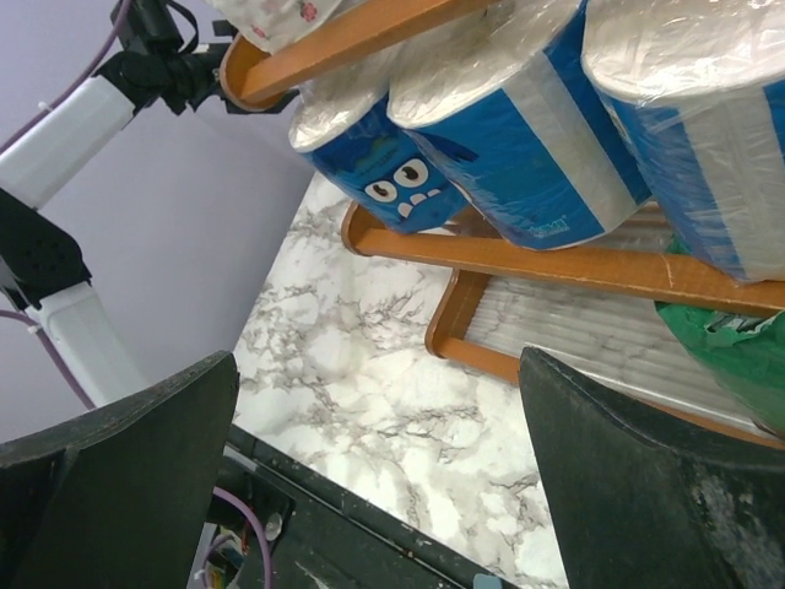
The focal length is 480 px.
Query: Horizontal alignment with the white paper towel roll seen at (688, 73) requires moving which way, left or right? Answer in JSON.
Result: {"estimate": "right"}
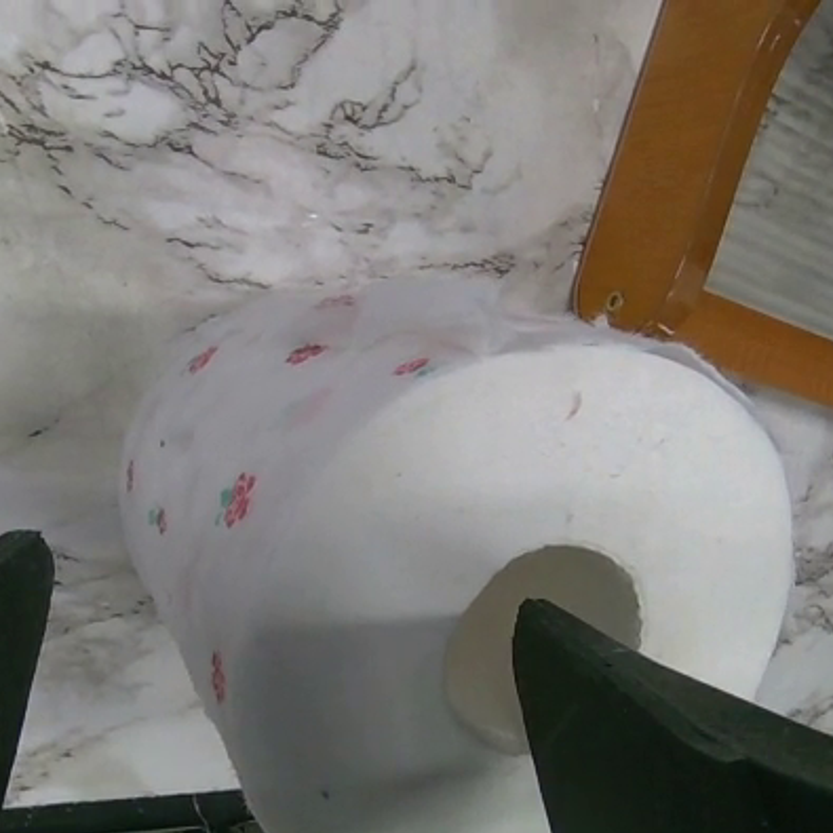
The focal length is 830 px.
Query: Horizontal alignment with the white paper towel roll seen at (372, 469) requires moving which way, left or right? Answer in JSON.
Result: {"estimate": "right"}
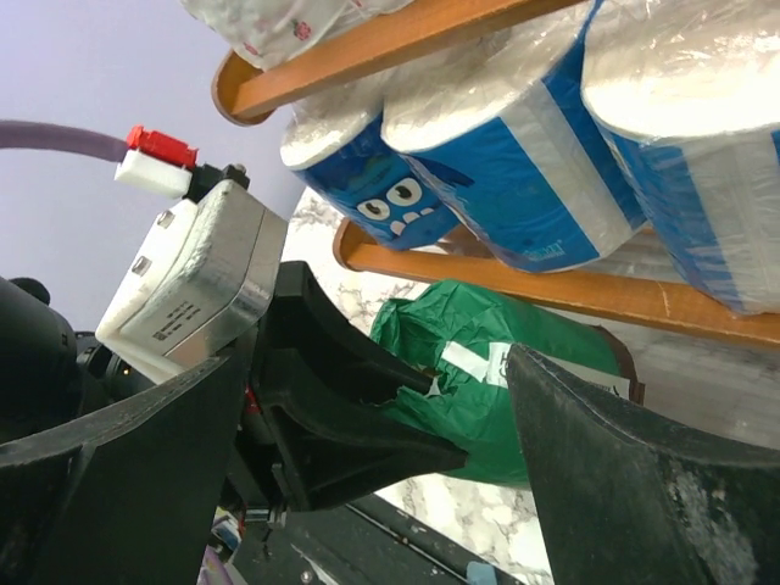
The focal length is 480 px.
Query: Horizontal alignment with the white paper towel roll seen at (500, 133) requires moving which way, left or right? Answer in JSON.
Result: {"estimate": "right"}
